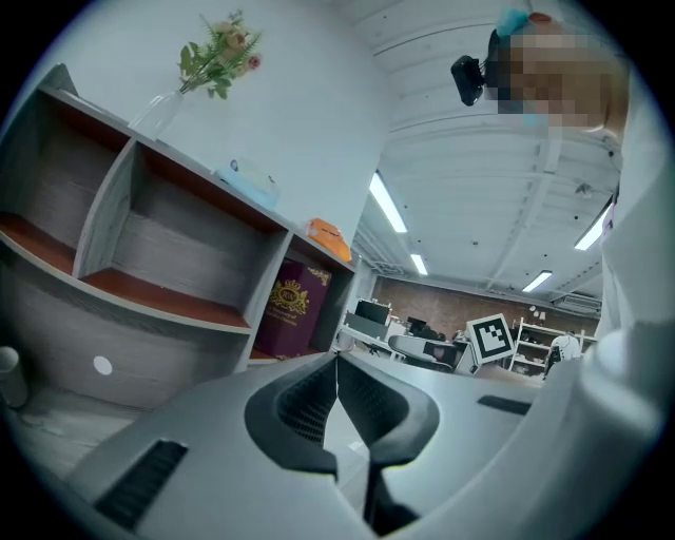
Measured point to point, the surface at (446, 271) and the book located at (289, 307) are 506 cm apart.
The estimated depth of the book located at (289, 307) from the camera is 35 cm.
Straight-line distance, the surface at (254, 352) to the surface at (253, 155): 48 cm.
Seen from the camera, the surface at (212, 333) lies at a depth of 31 cm.
